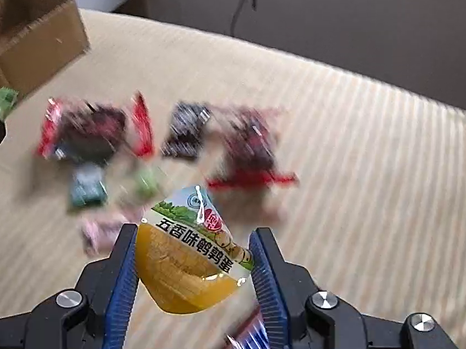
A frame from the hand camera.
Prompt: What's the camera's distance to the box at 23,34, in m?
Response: 0.263 m

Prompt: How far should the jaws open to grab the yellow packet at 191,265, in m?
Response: 0.034 m

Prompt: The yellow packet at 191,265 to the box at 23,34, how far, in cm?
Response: 25.8 cm

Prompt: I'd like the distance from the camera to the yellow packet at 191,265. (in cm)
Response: 10.5 cm

